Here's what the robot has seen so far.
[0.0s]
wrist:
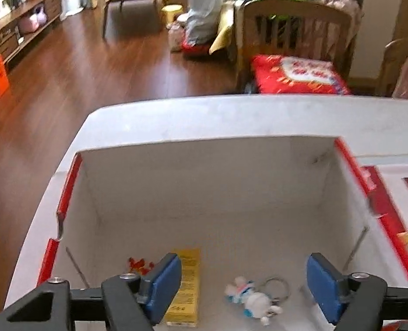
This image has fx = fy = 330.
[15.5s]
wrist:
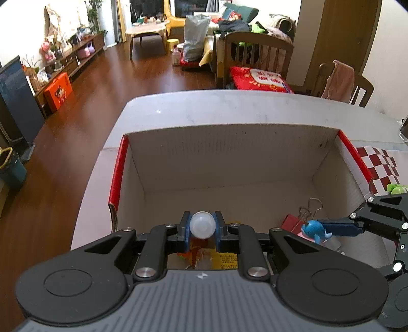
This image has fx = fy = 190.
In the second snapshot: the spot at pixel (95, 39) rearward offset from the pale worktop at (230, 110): 2.18 m.
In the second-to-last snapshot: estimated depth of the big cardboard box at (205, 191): 0.37 m.
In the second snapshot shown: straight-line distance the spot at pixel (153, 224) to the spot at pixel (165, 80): 2.15 m.
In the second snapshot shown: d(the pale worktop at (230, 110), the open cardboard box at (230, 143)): 0.21 m.
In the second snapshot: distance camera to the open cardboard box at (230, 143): 0.22 m.
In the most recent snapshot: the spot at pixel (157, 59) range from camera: 2.48 m.
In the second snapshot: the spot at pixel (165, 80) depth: 2.03 m.
